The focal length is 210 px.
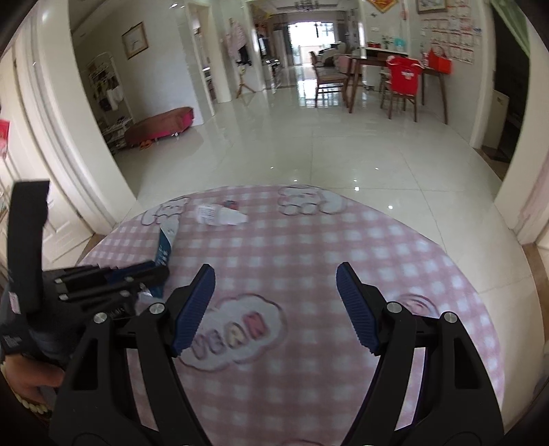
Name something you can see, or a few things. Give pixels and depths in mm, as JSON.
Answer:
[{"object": "crumpled white paper", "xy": [219, 215], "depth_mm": 227}, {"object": "cloth", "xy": [343, 240], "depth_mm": 190}, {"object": "glossy tiled floor", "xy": [309, 144], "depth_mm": 1774}, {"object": "low pink bench", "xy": [161, 125], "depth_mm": 2434}]

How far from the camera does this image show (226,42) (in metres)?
2.846

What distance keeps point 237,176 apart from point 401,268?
149.3 cm

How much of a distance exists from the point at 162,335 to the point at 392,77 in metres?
2.587

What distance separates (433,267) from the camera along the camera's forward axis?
148mm

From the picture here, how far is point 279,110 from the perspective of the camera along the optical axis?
8.524 feet

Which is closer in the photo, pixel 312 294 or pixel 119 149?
pixel 312 294

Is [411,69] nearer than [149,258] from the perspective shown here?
No

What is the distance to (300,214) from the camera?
22.3 centimetres

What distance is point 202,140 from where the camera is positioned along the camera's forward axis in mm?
2245

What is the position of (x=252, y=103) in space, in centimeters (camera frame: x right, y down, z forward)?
(-39.7, -171.4, 306.8)

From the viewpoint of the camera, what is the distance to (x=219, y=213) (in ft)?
0.747

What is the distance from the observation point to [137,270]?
16.3cm

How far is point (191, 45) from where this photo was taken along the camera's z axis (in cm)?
207.3

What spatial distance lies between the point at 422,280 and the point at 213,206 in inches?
8.96

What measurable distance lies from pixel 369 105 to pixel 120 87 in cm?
375.9

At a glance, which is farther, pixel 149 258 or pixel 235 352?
pixel 149 258

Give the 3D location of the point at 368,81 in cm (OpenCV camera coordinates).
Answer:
(166.2, -235.6, 306.3)
